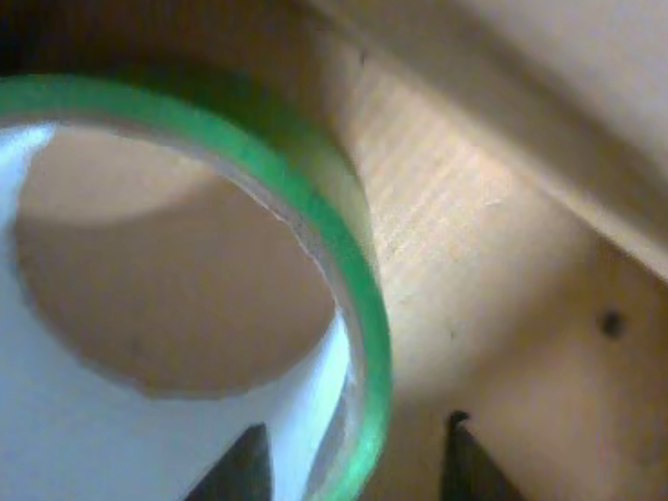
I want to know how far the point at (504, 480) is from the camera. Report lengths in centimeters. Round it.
7 centimeters
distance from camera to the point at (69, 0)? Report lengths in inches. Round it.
5 inches
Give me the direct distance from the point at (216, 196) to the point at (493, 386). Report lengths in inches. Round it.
3 inches
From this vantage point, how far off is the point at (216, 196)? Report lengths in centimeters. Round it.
13 centimeters
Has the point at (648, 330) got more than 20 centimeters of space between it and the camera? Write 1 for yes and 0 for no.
0
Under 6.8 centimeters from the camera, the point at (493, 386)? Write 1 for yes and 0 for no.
0
